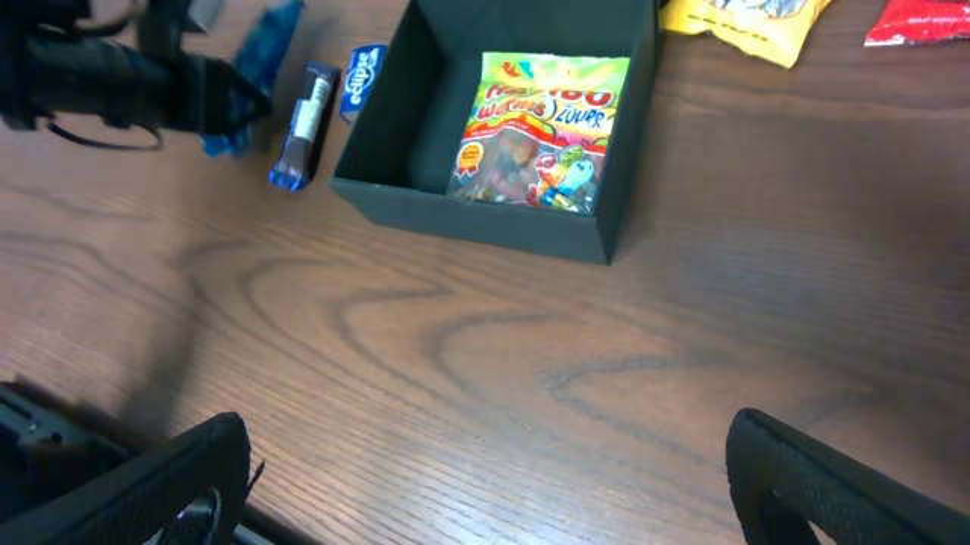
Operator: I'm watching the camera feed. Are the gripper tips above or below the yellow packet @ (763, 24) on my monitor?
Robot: Below.
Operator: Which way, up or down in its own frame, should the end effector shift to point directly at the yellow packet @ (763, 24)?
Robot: Up.
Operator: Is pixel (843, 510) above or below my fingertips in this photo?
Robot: Below.
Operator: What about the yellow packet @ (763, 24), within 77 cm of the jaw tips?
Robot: Yes.
